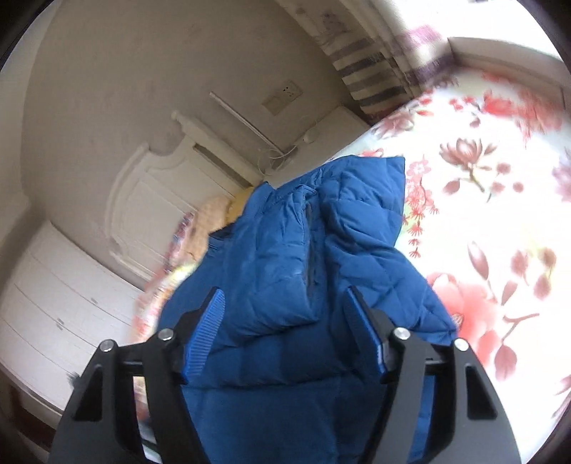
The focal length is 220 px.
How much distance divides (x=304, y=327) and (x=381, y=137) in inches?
10.21

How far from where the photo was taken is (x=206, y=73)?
73.7 centimetres

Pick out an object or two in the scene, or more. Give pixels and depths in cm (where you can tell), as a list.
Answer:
- jacket (303, 242): 17.9 cm
- cover (493, 200)
- striped curtain (371, 67): 46.9 cm
- white bedside table (339, 121): 74.8 cm

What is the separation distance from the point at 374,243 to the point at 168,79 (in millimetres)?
1128

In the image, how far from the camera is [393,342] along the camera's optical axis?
0.068 m

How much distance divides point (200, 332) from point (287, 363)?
0.295ft

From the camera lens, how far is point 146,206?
121.0 centimetres

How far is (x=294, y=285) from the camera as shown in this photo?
15.9 cm

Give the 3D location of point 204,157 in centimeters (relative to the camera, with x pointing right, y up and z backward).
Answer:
(-40.2, 39.1, -100.5)

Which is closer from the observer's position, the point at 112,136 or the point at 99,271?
the point at 112,136

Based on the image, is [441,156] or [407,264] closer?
[407,264]

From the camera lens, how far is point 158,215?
126.2 cm

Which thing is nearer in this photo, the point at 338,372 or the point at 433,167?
the point at 338,372

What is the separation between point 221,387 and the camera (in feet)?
0.609

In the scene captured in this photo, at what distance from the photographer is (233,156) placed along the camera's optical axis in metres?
0.996

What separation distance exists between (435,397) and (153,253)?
6.000 ft

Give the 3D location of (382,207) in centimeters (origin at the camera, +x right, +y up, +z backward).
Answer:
(7.5, 2.2, -15.7)

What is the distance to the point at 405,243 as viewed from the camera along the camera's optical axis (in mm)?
164
